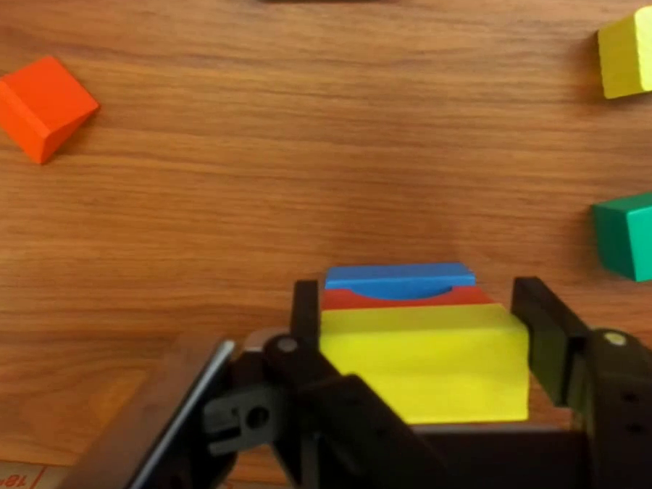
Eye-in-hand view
Let me know the depth of the surface at x=251, y=381. (in metres) -> 0.115 metres
Estimate, in the real 3D scene, the distance from the surface at x=415, y=104 to the surface at x=395, y=157. (in metres) -> 0.024 metres
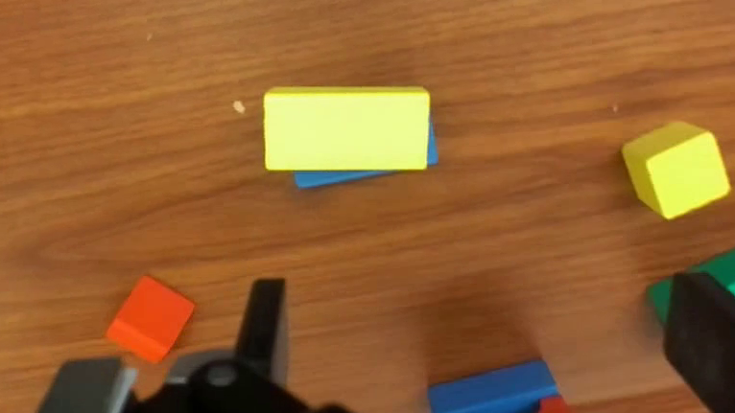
Let me know the depth of the surface at x=193, y=83. (in metres) -> 0.310 metres
Estimate, in the real 3D scene, the distance from the surface at x=631, y=129 to the surface at x=310, y=326. (in metres) -> 0.175 metres
